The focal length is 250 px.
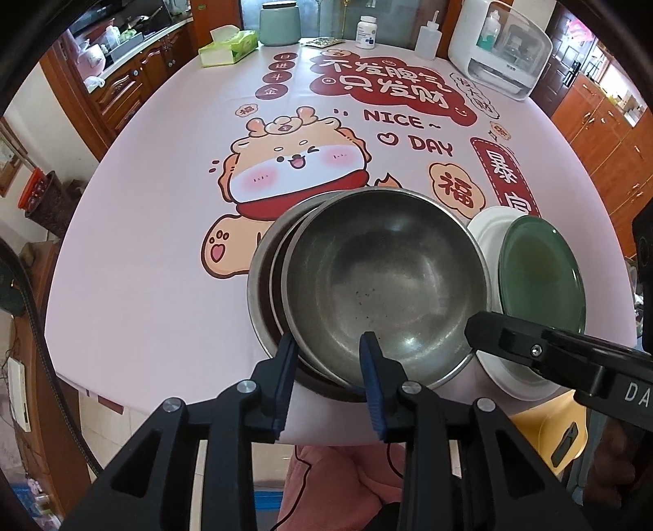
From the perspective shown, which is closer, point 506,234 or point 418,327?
point 418,327

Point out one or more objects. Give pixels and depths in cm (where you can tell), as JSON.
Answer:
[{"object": "wider plate", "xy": [485, 233], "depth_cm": 22.5}, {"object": "top bowl", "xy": [388, 286], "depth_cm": 14.9}, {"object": "smaller plate", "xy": [538, 269], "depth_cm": 19.2}, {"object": "pill bottle", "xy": [367, 32]}, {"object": "squeeze bottle", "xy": [427, 39]}, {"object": "tissue box", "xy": [229, 47]}]

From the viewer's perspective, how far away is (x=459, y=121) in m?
0.33

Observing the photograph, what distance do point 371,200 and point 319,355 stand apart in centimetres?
9.0

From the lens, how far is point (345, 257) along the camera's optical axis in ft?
0.48

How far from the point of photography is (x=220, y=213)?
0.787 feet

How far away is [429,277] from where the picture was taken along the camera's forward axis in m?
0.15

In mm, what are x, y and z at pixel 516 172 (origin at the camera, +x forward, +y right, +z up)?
(299, 319, 174)

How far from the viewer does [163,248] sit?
0.22 metres

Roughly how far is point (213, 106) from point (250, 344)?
384 mm

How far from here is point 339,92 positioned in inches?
13.23

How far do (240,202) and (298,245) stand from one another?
15.3 centimetres

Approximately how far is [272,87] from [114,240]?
348 mm

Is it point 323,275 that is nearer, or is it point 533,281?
point 323,275

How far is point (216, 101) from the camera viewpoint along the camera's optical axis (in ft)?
1.06

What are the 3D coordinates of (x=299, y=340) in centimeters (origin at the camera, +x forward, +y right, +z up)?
(11.2, -1.2, -2.9)

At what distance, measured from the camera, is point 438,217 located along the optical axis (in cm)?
13.6

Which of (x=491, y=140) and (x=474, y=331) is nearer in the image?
(x=474, y=331)
